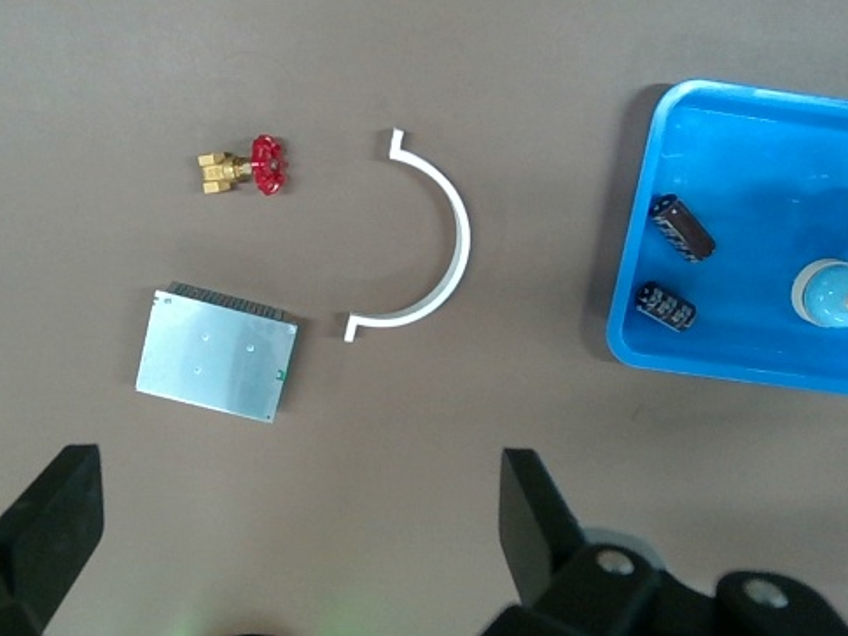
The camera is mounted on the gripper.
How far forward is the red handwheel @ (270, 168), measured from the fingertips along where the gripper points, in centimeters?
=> Close to 42.1 cm.
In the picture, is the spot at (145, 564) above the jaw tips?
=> No.
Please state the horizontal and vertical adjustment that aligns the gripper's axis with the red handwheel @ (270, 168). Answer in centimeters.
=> To line the gripper up with the red handwheel @ (270, 168) in its own frame, it should move 5.2 cm to the left and 7.7 cm up.
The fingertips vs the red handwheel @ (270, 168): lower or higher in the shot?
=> In the shot, the fingertips appear lower than the red handwheel @ (270, 168).
